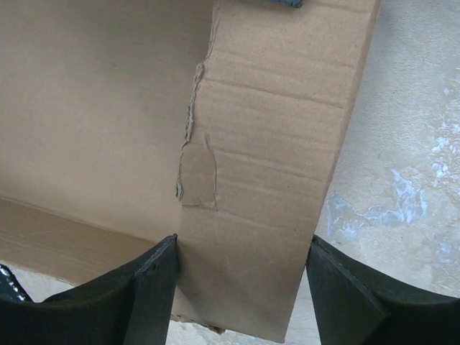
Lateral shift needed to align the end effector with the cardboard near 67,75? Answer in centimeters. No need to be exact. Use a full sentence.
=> Laterally, the cardboard near 67,75 lies away from the gripper tips by 12 cm left.
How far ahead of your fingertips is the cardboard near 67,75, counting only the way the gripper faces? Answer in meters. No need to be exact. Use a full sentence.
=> Projected onto the approach axis, the distance from the fingertips to the cardboard near 67,75 comes to 0.11 m.
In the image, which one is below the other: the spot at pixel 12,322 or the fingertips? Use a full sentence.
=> In the image, the spot at pixel 12,322 is below the fingertips.
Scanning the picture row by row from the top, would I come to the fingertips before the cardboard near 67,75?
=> No.
